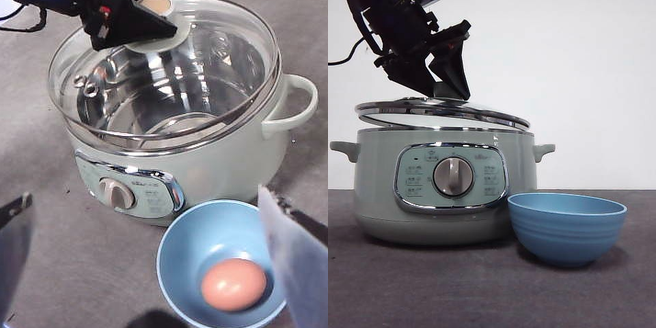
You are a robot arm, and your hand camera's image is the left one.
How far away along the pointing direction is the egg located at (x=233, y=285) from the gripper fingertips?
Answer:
In the pointing direction, the distance still to close between the jaws and the egg located at (x=233, y=285) is 16.9 cm.
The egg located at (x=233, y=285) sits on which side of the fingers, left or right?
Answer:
To reach the egg located at (x=233, y=285), the hand has to go right.
